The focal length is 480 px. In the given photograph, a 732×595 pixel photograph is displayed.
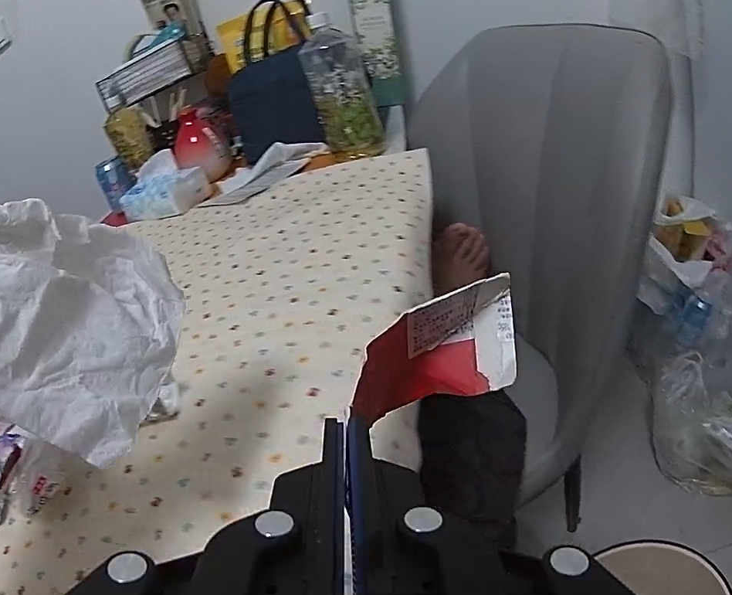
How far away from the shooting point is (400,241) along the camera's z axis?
0.455 metres

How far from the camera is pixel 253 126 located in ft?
2.501

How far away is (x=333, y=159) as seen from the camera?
0.731 m

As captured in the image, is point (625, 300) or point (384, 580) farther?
point (625, 300)

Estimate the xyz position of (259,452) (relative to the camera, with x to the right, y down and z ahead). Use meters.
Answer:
(-0.065, 0.095, 0.276)

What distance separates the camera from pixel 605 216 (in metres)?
0.439

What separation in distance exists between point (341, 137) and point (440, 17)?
490mm

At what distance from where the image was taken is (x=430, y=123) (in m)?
0.719

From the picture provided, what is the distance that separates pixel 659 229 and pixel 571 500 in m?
0.653

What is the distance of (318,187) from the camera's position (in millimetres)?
627

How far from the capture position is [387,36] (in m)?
0.893

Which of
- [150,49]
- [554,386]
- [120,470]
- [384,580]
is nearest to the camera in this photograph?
[384,580]

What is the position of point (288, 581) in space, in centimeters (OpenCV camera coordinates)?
(-1.2, 4.7, 6.8)

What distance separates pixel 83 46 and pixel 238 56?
555mm

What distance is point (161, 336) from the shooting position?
0.677 ft

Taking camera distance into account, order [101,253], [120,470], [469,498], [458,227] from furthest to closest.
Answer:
1. [458,227]
2. [469,498]
3. [120,470]
4. [101,253]

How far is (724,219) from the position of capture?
0.906 m

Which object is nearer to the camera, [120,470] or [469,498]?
[120,470]

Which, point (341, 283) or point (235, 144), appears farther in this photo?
point (235, 144)

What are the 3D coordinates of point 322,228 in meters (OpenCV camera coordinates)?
(-0.048, -0.076, 0.520)

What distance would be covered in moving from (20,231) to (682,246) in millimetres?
1214

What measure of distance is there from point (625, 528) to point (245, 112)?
3.577 feet

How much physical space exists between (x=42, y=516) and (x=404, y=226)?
0.421 metres
